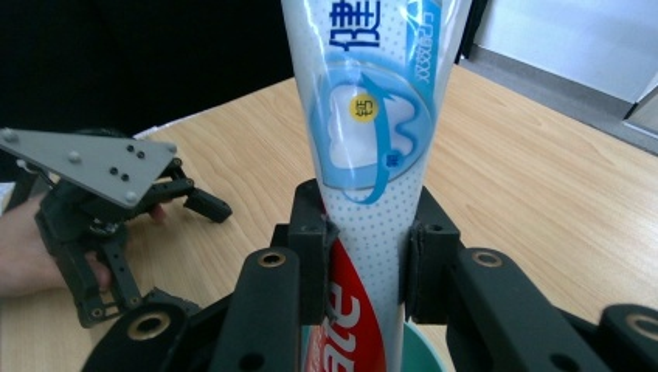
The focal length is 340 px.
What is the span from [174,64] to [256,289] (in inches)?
45.26

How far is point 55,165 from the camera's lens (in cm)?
18.1

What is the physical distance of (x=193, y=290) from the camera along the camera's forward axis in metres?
0.281

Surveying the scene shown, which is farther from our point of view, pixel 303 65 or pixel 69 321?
pixel 69 321

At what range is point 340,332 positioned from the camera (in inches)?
3.24

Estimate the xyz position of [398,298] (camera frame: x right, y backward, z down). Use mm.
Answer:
(17, -82, 28)

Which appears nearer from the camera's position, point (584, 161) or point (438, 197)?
point (438, 197)

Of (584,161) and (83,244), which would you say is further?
(584,161)

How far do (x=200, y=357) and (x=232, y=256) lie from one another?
0.251 metres

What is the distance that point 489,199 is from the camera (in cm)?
33.1

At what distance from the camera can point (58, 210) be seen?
8.53 inches

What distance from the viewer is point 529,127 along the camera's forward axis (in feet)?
1.319

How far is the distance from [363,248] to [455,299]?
2.3cm

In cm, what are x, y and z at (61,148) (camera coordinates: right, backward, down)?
(-14.9, -18.6, -2.1)

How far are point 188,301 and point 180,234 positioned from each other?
8.6 centimetres

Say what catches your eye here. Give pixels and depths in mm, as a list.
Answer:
- tube (371,155): 72 mm

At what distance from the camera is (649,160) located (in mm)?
354

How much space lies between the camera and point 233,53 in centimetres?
110.1
